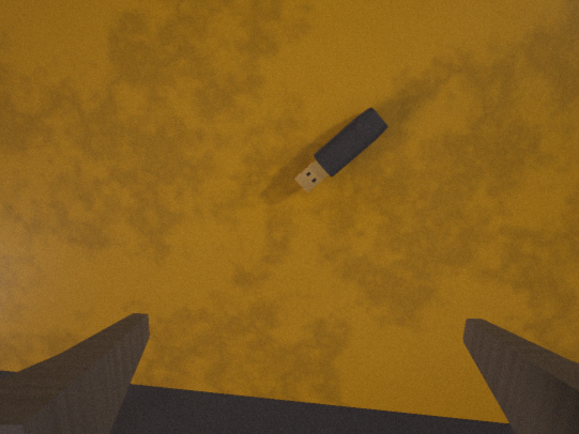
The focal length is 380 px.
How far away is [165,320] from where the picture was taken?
189 mm

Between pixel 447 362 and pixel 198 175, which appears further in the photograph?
pixel 447 362

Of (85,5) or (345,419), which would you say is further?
(345,419)

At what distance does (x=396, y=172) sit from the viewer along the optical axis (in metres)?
0.166

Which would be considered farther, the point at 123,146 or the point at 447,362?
the point at 447,362

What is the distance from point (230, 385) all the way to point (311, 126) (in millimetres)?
136

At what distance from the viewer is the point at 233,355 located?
0.631ft

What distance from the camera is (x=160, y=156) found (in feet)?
0.550

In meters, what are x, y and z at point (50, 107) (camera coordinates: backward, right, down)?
(-0.164, -0.104, -0.048)

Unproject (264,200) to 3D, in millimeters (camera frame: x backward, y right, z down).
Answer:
(-171, -11, -8)

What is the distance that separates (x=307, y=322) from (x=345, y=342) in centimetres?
2.1

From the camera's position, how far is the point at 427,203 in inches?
6.67

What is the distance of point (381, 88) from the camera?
15.7 centimetres

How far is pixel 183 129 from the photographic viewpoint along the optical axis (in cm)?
16.4

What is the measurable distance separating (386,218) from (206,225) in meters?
0.083

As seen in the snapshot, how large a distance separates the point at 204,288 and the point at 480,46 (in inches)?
6.28

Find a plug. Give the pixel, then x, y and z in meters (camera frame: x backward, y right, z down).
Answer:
[343, 149], at (-0.152, 0.021, -0.027)

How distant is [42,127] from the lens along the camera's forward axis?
166 millimetres
